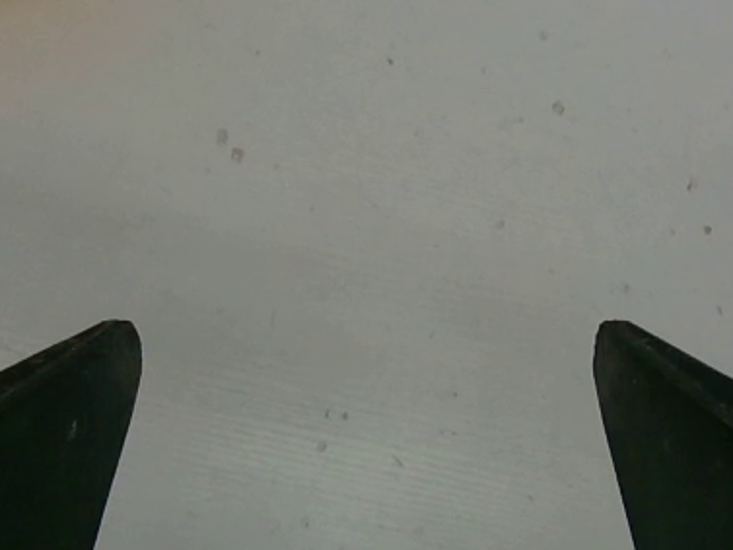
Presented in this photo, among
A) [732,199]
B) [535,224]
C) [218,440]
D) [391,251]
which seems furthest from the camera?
[732,199]

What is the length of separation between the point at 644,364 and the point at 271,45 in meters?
0.302

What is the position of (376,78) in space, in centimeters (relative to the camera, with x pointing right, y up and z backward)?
(0.5, 10.2, -39.0)

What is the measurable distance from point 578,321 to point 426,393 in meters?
0.091

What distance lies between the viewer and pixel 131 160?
0.341m

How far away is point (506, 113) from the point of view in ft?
1.331

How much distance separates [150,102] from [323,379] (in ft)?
0.495

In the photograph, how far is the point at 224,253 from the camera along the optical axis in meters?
0.340

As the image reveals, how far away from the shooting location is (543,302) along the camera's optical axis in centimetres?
37.7

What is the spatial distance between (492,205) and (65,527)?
29.8 cm

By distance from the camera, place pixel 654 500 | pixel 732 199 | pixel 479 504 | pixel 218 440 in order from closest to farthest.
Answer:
1. pixel 654 500
2. pixel 218 440
3. pixel 479 504
4. pixel 732 199

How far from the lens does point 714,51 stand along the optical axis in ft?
1.530

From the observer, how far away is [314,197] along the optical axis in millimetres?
360

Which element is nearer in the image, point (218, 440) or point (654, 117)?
point (218, 440)

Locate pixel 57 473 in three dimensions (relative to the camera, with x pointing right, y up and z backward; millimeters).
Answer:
(-46, -30, -117)

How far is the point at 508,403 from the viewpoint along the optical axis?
356 mm

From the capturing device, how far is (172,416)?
313 millimetres

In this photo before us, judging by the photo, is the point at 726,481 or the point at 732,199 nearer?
the point at 726,481

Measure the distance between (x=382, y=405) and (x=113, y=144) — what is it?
0.547ft

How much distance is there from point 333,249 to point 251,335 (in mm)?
56

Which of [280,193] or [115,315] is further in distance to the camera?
[280,193]

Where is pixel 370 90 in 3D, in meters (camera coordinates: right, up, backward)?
(0.002, 0.095, -0.387)

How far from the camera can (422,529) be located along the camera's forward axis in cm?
32.7
